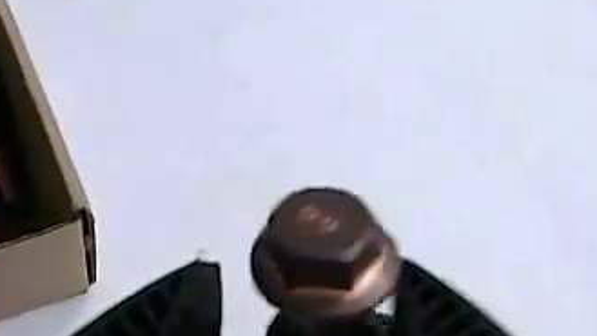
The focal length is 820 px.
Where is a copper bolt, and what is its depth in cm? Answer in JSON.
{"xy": [325, 260], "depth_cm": 11.2}
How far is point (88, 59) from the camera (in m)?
0.340
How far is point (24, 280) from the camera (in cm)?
25.6
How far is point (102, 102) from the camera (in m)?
0.329
